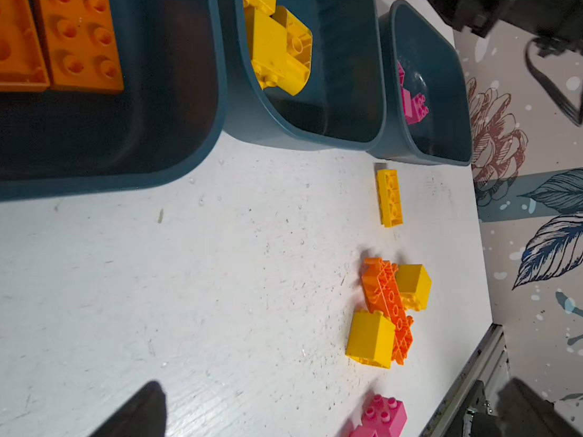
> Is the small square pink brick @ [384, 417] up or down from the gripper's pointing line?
Shift down.
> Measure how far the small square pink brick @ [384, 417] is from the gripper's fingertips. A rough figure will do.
Close to 29 cm.
